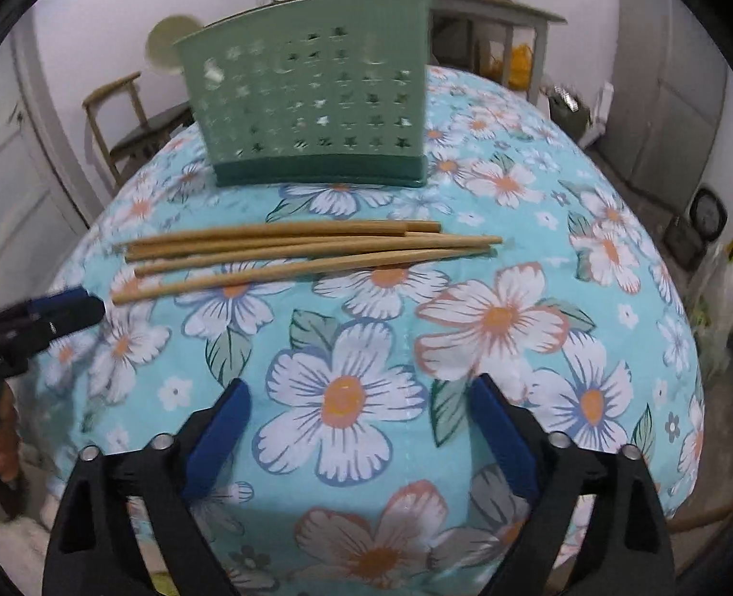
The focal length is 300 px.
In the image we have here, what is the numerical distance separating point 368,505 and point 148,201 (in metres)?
0.30

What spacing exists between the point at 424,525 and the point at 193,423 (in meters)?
0.09

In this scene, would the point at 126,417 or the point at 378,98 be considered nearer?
the point at 126,417

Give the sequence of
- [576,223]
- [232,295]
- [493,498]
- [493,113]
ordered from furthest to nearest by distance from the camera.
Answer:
[493,113]
[576,223]
[232,295]
[493,498]

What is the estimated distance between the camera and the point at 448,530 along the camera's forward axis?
0.08 m

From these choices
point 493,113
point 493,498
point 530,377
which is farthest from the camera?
point 493,113

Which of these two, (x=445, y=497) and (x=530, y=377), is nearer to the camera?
(x=445, y=497)

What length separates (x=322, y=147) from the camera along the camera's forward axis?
0.628ft

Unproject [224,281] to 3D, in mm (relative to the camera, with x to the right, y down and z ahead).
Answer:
(-76, -9, 145)

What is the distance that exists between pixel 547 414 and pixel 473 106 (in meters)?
0.36

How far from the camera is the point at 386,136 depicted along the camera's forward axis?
0.588ft

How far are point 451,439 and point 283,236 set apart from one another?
138 millimetres

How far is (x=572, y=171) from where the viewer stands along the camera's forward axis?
8.34 inches

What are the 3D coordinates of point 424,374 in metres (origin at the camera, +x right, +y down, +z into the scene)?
(0.023, 0.031, 0.115)

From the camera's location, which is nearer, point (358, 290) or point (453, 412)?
point (453, 412)

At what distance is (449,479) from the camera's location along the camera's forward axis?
9.1cm

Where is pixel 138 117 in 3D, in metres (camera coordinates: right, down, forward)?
(-1.083, -0.875, 0.889)

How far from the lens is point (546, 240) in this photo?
158mm

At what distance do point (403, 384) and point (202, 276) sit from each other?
0.12 metres

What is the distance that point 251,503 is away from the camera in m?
0.08

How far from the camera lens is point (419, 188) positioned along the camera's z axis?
196 mm

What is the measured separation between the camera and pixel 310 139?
18.7 cm

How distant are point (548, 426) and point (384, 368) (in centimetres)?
7.6
